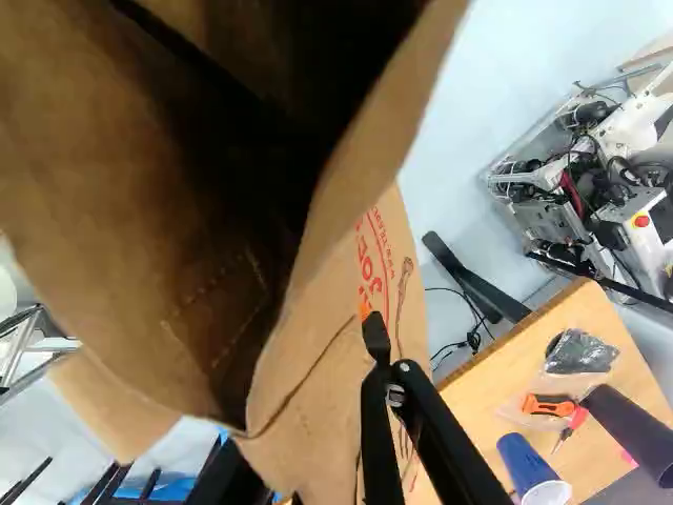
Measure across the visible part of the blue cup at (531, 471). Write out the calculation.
Physical size ≈ 7.3 cm
Opposite edges: (515, 487), (544, 460)
Apparent size = √((544 − 515)² + (487 − 460)²) = 40 px
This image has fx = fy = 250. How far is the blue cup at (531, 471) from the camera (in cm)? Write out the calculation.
Distance = focal length × physical size ÷ apparent size = 250 × 7.3 ÷ 40 = 45.6 cm
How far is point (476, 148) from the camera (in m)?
0.969
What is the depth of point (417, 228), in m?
1.062
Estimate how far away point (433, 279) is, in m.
1.140
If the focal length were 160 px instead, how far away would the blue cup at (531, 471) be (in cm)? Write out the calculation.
Distance = focal length × physical size ÷ apparent size = 160 × 7.3 ÷ 40 = 29.2 cm
